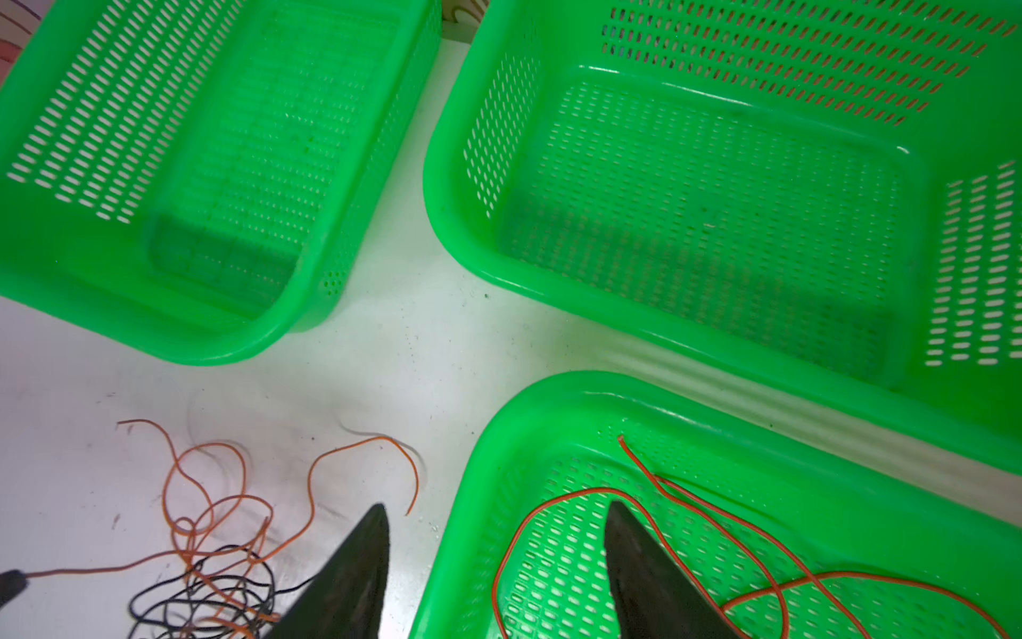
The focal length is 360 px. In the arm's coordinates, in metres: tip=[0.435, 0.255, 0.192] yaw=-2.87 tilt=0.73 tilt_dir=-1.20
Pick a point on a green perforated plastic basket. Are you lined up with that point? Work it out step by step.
Green perforated plastic basket: at (736, 176)
Going straight down, the gripper lands at: (501, 474)
Error right in the image ≈ 0.190 m
Error up in the image ≈ 0.202 m
Image right, in the arm's axes = (cos(yaw), sin(yaw)) = (cos(-2.87), sin(-2.87)) = (-0.963, -0.268)
Image up, in the arm's axes = (-sin(yaw), cos(yaw)) = (0.268, -0.963)
Move = error right · image right + error up · image up = 0.190 · (-0.963, -0.268) + 0.202 · (0.268, -0.963) = (-0.129, -0.245) m
Goal = tip + move = (0.435, 0.255) + (-0.129, -0.245) = (0.306, 0.010) m
Distance to move = √((-0.129)² + (-0.245)²) = 0.277 m
Lined up (within 0.02 m)? 0.277 ≥ 0.02, so no
